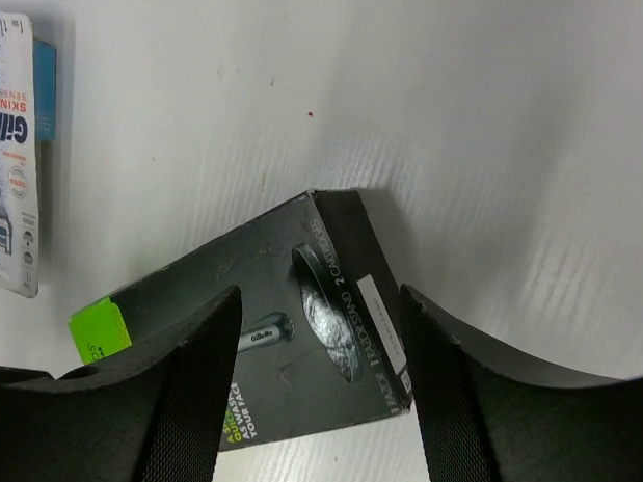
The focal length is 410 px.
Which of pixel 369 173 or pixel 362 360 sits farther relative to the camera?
pixel 369 173

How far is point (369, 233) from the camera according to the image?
0.20 metres

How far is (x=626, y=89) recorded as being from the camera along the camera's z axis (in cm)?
15.8

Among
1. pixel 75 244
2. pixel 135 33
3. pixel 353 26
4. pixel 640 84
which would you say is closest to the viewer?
pixel 640 84

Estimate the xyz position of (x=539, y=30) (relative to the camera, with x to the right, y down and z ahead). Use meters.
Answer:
(0.091, -0.088, 0.167)

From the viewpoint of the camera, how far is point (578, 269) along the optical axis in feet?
0.57

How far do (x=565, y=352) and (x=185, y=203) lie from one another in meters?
0.22

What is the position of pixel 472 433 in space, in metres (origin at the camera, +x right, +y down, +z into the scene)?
(0.029, 0.037, 0.078)

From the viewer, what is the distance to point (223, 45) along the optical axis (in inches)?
9.06

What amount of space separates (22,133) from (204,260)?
20.0 centimetres

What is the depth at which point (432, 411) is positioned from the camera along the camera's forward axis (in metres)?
0.10

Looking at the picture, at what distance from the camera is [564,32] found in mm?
163

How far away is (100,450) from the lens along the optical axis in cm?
5.8

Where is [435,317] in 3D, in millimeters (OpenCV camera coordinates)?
(31, 21, 111)

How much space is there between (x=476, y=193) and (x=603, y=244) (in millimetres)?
55

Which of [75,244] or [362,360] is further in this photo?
[75,244]

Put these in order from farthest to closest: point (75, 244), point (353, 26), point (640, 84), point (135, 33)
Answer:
point (75, 244) > point (135, 33) > point (353, 26) > point (640, 84)

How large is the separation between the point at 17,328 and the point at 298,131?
12.49 inches

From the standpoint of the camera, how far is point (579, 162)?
167 millimetres

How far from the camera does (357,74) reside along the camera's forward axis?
0.20 meters

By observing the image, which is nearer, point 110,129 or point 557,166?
point 557,166

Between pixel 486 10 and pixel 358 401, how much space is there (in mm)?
174
